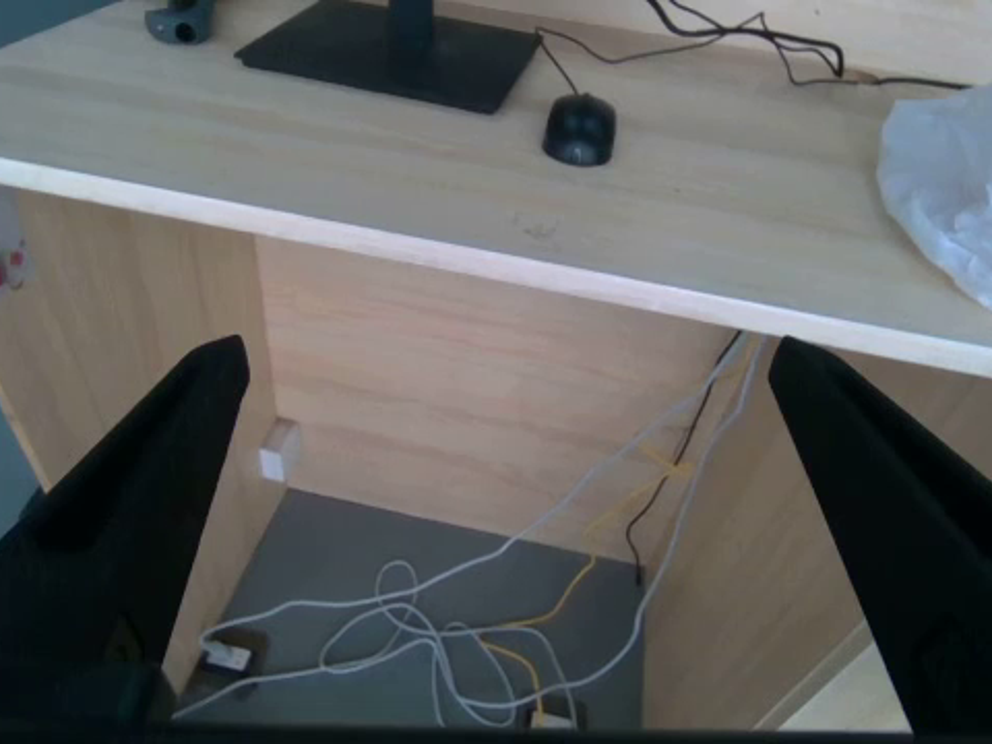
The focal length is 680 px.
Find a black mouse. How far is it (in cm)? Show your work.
Pixel: (581, 120)
Edges: (549, 123), (614, 136)
Size in the image = sqrt((614 - 549)**2 + (136 - 123)**2) = 66 px
Physical size ~ 4.6 cm
Distance = focal length * physical size / size in the image = 680 * 4.6 / 66 = 47.4 cm
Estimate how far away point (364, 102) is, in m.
0.507
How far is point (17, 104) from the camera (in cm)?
45.2
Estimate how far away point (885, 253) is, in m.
0.423
